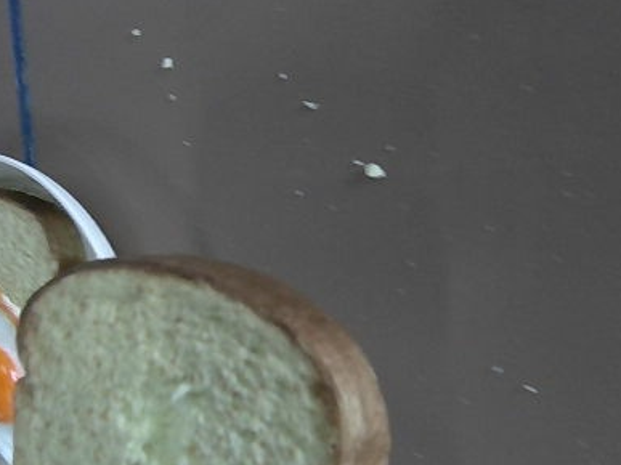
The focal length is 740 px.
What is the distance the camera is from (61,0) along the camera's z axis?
365 millimetres

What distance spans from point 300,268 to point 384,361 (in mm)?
52

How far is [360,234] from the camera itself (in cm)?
29.8

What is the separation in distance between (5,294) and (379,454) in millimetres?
292

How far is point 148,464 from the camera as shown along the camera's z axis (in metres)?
0.155

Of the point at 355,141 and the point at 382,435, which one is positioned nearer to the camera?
the point at 382,435

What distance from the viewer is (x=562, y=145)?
253 millimetres

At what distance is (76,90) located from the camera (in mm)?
369

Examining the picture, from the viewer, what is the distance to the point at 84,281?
0.160m

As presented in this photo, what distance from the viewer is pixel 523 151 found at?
26.0 cm

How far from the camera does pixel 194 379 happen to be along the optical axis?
0.490 feet

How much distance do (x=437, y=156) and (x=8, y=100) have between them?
249 mm

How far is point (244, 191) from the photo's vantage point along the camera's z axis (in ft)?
1.065

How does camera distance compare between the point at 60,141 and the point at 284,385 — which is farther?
the point at 60,141

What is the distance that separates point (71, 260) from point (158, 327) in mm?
231

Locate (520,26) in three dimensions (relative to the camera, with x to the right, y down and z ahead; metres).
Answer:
(0.071, -0.070, 0.253)

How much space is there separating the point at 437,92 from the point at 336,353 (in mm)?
154

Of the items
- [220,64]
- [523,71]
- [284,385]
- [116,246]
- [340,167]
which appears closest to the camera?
[284,385]

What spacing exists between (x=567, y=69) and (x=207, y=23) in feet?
0.504

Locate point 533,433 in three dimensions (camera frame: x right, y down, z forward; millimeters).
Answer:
(80, 73, 274)

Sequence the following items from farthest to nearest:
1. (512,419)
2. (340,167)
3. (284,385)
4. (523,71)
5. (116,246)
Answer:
1. (116,246)
2. (340,167)
3. (512,419)
4. (523,71)
5. (284,385)

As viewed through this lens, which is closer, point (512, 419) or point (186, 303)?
point (186, 303)

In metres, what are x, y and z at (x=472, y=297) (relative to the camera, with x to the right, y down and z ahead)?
(0.060, 0.024, 0.278)
